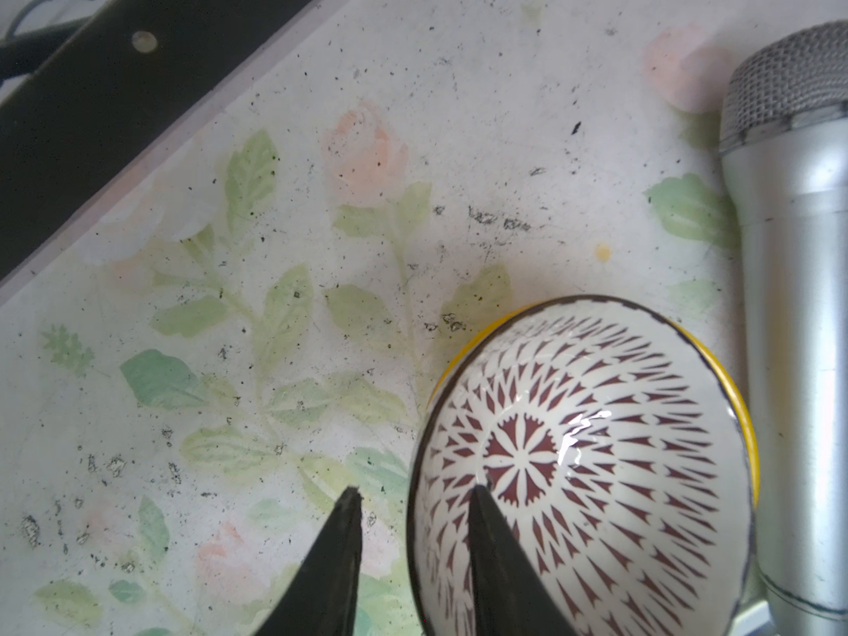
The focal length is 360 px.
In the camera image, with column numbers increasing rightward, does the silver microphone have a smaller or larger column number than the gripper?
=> larger
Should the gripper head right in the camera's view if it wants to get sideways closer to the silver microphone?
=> yes
